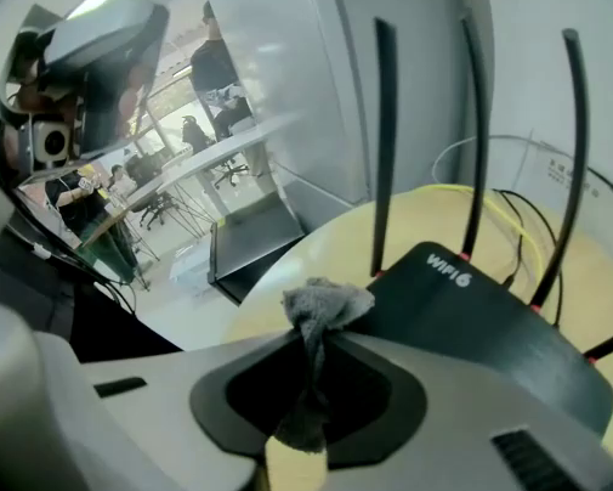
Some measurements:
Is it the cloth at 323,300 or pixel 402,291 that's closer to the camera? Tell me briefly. The cloth at 323,300, it seems.
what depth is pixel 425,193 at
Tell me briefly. 0.264 meters, roughly.
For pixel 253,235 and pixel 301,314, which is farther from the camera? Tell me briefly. Farther: pixel 253,235
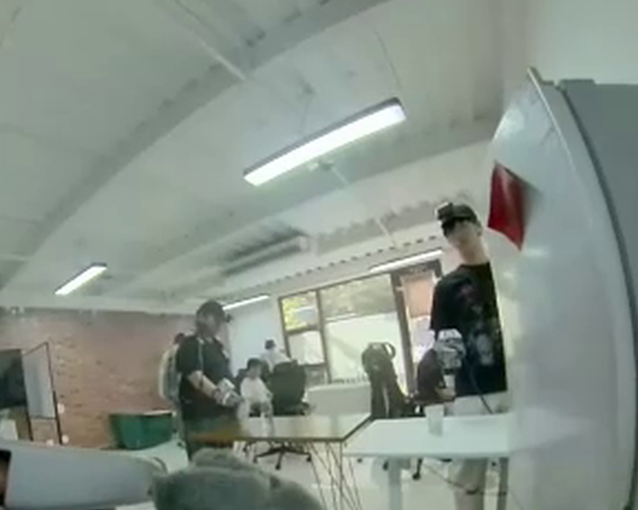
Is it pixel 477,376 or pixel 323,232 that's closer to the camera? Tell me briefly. Pixel 477,376, it seems.
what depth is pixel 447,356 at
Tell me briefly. 1.580 meters, roughly.
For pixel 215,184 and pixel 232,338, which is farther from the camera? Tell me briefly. Farther: pixel 232,338
